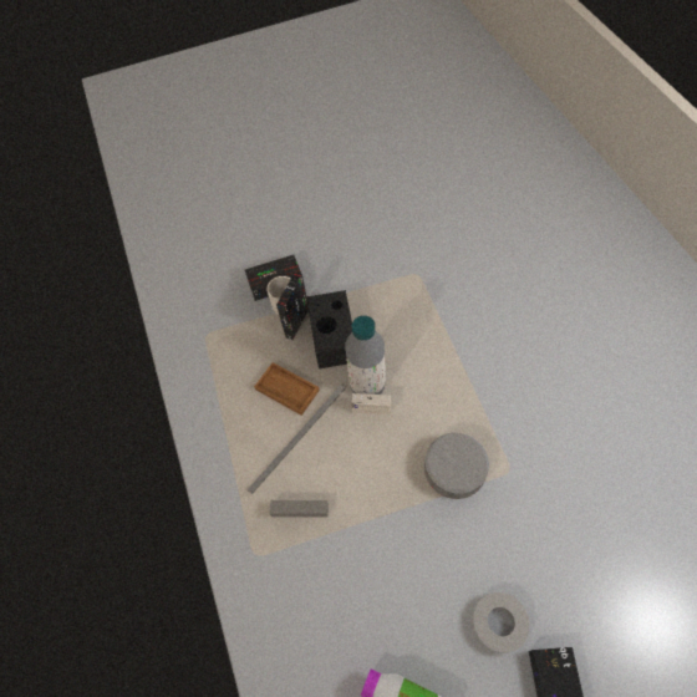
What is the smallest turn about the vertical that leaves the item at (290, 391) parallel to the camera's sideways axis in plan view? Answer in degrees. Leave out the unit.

32

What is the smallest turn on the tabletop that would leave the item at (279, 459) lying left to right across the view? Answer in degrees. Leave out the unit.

51

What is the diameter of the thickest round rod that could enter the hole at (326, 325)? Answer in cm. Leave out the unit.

3.1

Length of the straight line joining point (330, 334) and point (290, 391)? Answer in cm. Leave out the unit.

10.5

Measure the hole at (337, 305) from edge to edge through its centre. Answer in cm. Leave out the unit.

1.8

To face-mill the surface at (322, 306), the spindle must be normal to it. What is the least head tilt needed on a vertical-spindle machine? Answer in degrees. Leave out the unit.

0

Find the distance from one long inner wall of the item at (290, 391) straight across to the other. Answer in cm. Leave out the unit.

4.1

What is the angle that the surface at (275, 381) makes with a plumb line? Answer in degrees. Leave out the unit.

90

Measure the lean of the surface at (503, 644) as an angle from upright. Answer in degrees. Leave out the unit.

89

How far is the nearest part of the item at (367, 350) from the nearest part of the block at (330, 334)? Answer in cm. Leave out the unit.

1.4

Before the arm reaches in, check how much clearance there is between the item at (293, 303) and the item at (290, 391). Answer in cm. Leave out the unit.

5.2

